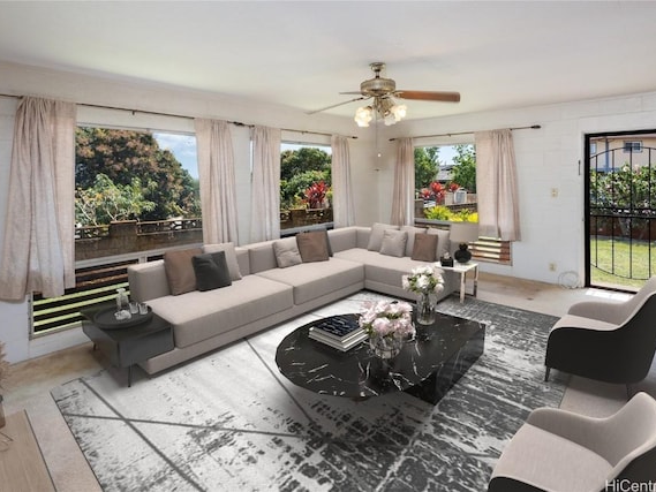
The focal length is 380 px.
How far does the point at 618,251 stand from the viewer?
617 cm

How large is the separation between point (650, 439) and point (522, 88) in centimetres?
418

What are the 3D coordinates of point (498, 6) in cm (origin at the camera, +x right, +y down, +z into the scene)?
(104, -146, 232)

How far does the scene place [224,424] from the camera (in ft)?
8.34

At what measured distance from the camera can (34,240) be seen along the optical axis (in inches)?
135

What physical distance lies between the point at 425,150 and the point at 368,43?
4.31m

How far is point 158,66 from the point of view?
3.46 metres

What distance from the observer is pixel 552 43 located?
2.95m

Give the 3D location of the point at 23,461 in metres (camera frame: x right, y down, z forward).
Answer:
(-1.40, 1.00, 1.77)

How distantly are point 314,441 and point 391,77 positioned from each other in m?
3.40

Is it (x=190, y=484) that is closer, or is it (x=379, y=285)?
(x=190, y=484)

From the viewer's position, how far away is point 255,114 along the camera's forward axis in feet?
17.1

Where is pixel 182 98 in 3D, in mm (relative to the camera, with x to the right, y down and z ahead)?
(-1692, -1720, 4467)

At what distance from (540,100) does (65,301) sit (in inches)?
244

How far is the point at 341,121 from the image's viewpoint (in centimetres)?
662

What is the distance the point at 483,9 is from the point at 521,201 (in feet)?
13.2

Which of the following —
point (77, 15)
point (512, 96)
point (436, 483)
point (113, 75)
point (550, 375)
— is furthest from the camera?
point (512, 96)

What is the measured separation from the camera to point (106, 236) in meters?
4.13

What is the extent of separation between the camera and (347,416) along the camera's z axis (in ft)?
8.41

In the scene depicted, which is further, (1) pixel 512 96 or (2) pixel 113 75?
(1) pixel 512 96

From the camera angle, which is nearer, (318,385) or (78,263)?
(318,385)

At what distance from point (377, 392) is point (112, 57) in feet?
11.0

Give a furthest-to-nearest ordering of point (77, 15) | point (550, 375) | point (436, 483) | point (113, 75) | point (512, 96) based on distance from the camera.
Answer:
point (512, 96) → point (113, 75) → point (550, 375) → point (77, 15) → point (436, 483)
